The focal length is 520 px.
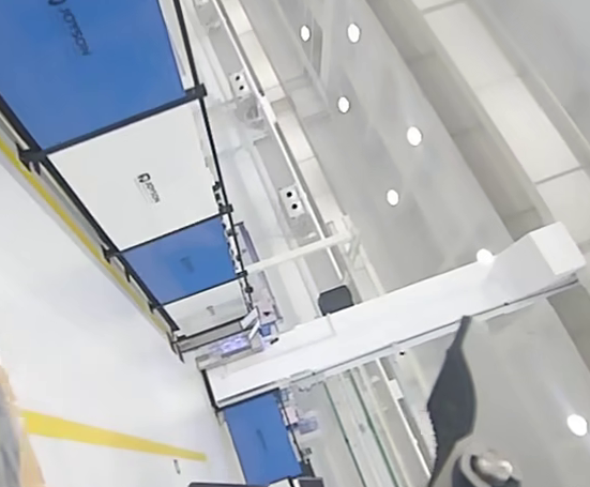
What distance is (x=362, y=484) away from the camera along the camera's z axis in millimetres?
6856

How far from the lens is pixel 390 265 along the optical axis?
23.193 feet

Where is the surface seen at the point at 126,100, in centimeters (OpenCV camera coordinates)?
(-94.1, -81.5, 286.4)

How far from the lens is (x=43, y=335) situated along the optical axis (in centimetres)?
230.1

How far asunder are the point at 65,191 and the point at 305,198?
4.503m

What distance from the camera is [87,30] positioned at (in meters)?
2.422

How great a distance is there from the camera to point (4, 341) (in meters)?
1.903

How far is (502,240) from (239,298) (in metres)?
2.872

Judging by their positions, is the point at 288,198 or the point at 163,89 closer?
the point at 163,89

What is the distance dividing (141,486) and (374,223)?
5100 mm

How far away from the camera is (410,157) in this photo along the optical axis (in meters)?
6.451

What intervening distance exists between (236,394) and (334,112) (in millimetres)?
4143

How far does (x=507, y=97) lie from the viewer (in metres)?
5.434

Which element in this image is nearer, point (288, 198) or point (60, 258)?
point (60, 258)

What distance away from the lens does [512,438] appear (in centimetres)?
9.3

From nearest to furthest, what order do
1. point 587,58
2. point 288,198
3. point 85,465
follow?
point 85,465 → point 587,58 → point 288,198

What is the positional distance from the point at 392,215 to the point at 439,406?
23.869 ft

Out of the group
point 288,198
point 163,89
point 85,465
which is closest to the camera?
point 85,465

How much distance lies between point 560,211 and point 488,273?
0.856 meters

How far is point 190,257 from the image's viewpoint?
14.969 feet

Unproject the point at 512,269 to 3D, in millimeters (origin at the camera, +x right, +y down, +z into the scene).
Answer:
(2121, 272, 5407)

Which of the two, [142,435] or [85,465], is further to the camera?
[142,435]

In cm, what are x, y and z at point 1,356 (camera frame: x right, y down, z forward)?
(-115.5, 44.4, 184.1)
